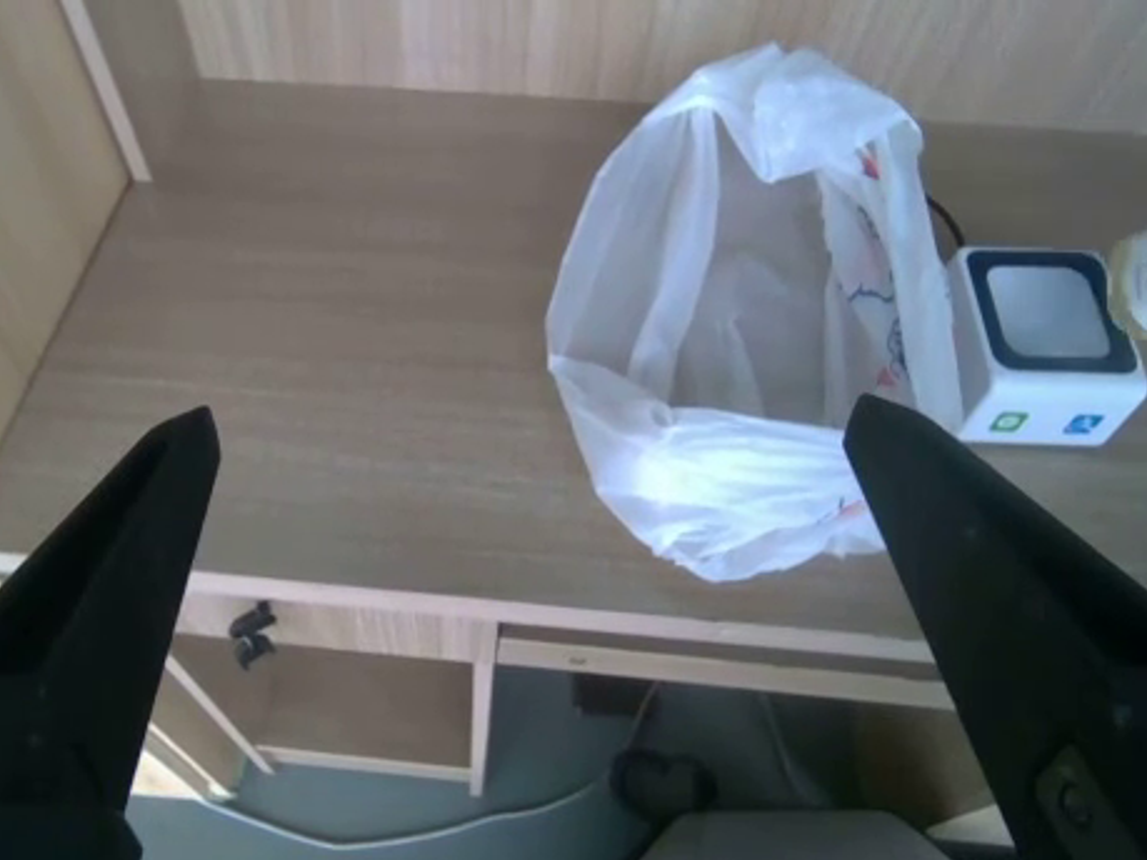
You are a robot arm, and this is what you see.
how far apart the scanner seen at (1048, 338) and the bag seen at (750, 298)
17 centimeters
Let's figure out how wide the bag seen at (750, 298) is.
22 centimeters
